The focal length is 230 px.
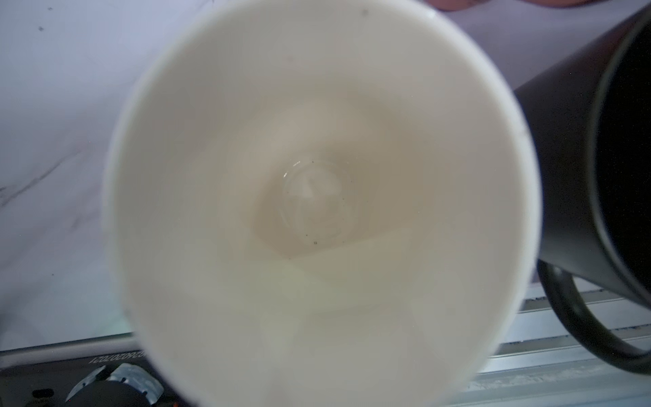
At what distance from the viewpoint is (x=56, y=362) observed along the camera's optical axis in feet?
0.554

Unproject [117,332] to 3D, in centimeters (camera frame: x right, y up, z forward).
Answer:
(-15.1, -9.3, 16.9)

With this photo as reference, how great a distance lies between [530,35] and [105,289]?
0.342 meters

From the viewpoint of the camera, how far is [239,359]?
6.5cm

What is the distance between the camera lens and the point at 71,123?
6.32 inches

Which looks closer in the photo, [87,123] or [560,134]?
[560,134]

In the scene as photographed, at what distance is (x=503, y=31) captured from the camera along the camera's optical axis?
0.154 m

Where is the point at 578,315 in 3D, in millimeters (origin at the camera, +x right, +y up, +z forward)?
(123, -53, 110)

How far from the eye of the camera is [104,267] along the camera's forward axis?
16.6cm

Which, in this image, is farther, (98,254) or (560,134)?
(98,254)

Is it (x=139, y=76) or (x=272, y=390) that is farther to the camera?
(x=139, y=76)

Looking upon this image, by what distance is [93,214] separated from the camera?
164 mm

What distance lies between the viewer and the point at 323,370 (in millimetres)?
66

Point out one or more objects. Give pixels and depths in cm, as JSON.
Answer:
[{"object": "black cup", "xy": [580, 176], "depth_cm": 6.0}]

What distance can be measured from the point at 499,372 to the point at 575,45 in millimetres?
221

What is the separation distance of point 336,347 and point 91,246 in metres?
0.195

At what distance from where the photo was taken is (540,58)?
154 mm
